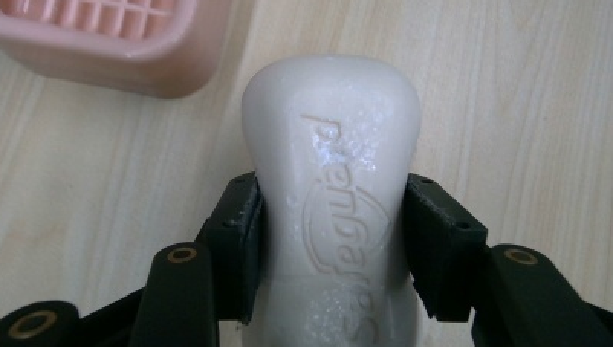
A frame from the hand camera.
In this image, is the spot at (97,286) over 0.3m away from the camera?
no
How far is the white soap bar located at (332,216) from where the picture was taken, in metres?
0.07m
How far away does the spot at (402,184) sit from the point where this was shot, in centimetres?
8cm
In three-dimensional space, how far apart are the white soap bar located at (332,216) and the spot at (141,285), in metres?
0.10m
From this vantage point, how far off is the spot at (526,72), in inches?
6in
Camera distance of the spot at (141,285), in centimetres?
13cm
